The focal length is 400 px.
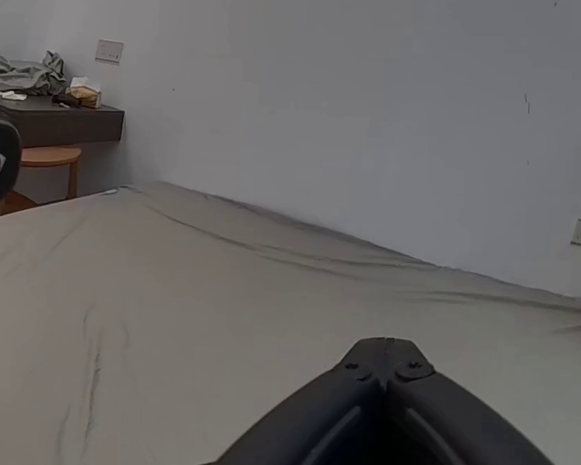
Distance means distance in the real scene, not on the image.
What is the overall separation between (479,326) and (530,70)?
879 millimetres

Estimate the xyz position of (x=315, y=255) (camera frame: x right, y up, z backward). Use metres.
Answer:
(0.076, -0.071, -1.263)

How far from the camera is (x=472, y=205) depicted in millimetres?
1298

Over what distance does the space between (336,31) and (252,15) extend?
13.84 inches

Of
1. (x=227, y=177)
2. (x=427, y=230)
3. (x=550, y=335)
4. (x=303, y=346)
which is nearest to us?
(x=303, y=346)

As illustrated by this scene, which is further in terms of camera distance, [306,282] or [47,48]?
[47,48]

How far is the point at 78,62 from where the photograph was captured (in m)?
1.750

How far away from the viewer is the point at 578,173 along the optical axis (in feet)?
3.733

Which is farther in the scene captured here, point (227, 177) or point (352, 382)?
point (227, 177)

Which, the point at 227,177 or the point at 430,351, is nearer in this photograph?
the point at 430,351

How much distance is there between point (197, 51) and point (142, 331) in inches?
46.85

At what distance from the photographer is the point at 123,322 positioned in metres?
0.757

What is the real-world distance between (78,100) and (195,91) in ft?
1.722

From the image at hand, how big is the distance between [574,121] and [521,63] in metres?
0.286

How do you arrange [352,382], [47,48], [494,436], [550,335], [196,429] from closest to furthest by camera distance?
[494,436] → [352,382] → [196,429] → [550,335] → [47,48]

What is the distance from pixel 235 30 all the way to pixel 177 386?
1.300 meters

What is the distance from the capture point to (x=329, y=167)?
1.440 meters

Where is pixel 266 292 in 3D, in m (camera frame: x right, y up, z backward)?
(-0.062, -0.148, -0.997)

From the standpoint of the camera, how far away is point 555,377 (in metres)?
0.766

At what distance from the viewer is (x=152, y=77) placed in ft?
5.306

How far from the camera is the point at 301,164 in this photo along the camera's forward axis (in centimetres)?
147.5

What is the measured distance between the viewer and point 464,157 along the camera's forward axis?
4.159ft

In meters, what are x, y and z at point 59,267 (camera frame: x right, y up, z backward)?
(-0.546, -0.097, -0.869)
